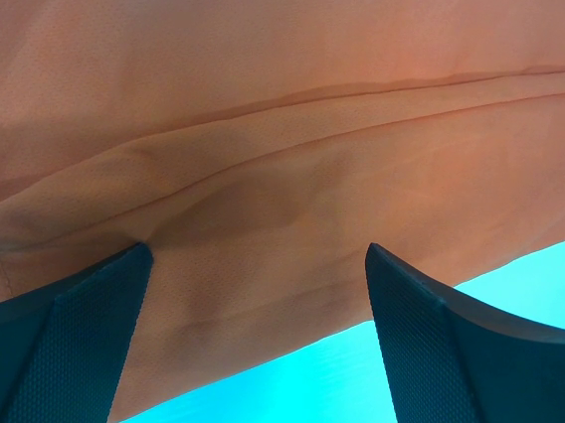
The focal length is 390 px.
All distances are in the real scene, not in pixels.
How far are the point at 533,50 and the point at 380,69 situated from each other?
0.09 meters

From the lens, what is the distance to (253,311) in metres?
0.17

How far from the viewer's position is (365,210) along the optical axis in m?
0.18

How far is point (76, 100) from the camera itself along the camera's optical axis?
12.1cm

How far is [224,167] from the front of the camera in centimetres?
14.7

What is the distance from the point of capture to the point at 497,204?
210mm

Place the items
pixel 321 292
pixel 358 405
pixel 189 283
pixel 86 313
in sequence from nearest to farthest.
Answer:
pixel 86 313
pixel 189 283
pixel 321 292
pixel 358 405

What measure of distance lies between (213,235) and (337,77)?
0.08 meters

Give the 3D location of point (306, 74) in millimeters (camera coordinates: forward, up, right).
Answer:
(153, 54, 9)

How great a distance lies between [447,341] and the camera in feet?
0.27

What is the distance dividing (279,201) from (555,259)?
202 millimetres

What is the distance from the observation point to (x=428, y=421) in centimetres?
9.1

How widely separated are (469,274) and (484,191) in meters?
0.05

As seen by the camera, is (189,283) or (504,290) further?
(504,290)

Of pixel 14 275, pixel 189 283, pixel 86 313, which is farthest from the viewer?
pixel 189 283

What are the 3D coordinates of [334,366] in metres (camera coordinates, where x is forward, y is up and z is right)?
(0.203, -0.080, 0.027)

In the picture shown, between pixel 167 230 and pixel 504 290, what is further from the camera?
pixel 504 290

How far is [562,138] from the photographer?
0.707 ft

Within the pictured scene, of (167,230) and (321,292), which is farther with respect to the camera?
(321,292)

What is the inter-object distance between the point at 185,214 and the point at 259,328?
6.3 centimetres

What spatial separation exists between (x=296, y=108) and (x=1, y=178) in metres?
0.10

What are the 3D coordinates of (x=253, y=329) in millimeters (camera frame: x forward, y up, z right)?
(173, -52, -13)

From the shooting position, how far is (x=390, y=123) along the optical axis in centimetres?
17.2
